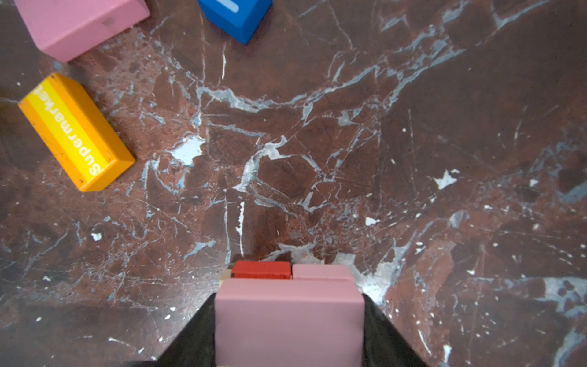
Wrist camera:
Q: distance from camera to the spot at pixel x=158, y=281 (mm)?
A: 131 mm
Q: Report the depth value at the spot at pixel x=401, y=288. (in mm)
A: 128 mm
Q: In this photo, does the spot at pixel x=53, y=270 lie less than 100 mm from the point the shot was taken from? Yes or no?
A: no
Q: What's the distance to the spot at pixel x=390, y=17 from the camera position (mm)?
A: 123 mm
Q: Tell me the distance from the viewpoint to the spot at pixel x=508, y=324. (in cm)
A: 12.7 cm
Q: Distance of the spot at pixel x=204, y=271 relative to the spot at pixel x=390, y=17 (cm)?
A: 18.3 cm
